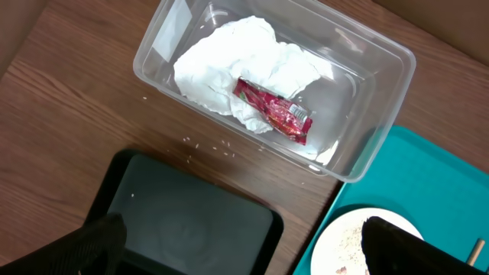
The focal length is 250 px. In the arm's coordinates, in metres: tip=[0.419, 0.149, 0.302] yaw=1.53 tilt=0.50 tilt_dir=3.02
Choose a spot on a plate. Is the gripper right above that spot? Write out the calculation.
Plate: pixel (333, 251)
Spot straight below the gripper: (236, 167)
Error right in the picture ~ 0.155 m
Error up in the picture ~ -0.131 m
Picture right, in the arm's axes = (cos(yaw), sin(yaw)) = (cos(1.53), sin(1.53)) = (0.041, 0.999)
Picture up, in the arm's axes = (-sin(yaw), cos(yaw)) = (-0.999, 0.041)
Move = error right * picture right + error up * picture up = 0.155 * (0.041, 0.999) + (-0.131) * (-0.999, 0.041) = (0.137, 0.149) m
New position = tip + move = (0.419, 0.149) + (0.137, 0.149) = (0.556, 0.298) m
Length of the move = sqrt(0.137**2 + 0.149**2) = 0.202 m
Lined up (within 0.02 m)? 0.202 >= 0.02, so no
